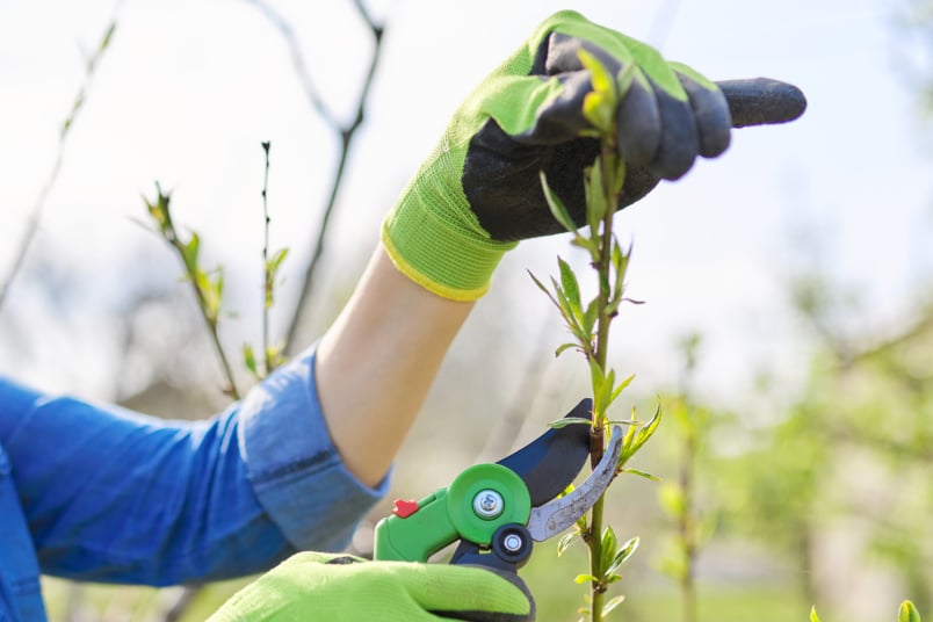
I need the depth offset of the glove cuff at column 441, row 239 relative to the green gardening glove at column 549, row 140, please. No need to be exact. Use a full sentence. Depth-wise, the glove cuff at column 441, row 239 exceeds the green gardening glove at column 549, row 140 by 13 cm.
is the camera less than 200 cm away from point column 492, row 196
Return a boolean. true
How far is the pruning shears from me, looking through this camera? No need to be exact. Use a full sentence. Along the camera's viewing axis, the pruning shears are 58 cm out.
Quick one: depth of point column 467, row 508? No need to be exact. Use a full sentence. The estimated depth of point column 467, row 508 from the camera is 58 cm.
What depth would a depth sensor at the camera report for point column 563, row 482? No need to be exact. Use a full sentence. The camera sees point column 563, row 482 at a depth of 58 cm.
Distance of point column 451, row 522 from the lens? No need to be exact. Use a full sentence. The estimated depth of point column 451, row 522 from the camera is 58 cm.
